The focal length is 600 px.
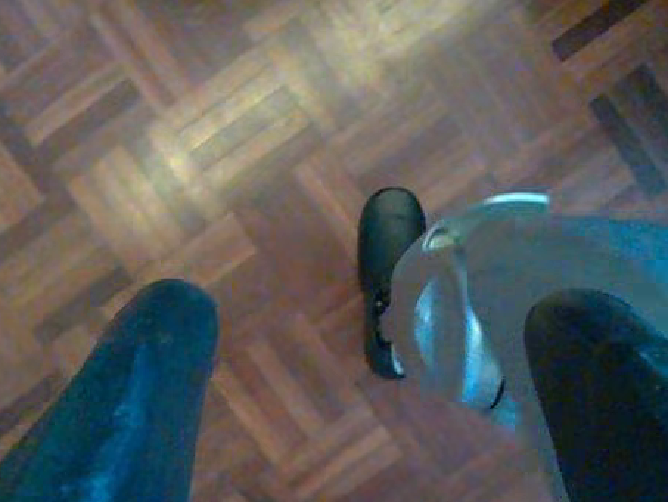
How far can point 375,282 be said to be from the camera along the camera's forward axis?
0.62 meters

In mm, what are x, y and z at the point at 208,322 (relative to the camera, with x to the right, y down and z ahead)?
(-20, 11, 94)

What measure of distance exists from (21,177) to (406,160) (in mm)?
411

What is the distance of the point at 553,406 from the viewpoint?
94 millimetres

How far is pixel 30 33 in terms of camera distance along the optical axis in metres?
0.62

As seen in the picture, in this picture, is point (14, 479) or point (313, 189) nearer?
point (14, 479)

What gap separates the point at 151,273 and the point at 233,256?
0.09m

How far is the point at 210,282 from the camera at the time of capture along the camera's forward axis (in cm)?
64.2

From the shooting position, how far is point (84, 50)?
0.62 m

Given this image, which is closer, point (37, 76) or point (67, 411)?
point (67, 411)

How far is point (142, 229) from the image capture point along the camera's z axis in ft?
2.08

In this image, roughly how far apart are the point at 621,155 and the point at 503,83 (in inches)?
5.89

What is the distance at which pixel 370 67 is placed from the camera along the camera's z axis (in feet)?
2.07

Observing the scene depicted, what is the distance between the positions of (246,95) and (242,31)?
64mm

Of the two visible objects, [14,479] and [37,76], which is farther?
[37,76]

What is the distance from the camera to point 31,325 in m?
0.64

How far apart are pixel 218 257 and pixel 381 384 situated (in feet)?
0.74

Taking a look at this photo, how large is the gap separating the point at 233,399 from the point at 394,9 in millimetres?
451

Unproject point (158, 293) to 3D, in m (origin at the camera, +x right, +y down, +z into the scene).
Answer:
(-0.027, 0.006, 0.089)

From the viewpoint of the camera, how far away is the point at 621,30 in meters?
0.64

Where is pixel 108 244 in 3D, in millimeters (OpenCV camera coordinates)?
(-244, -7, 635)
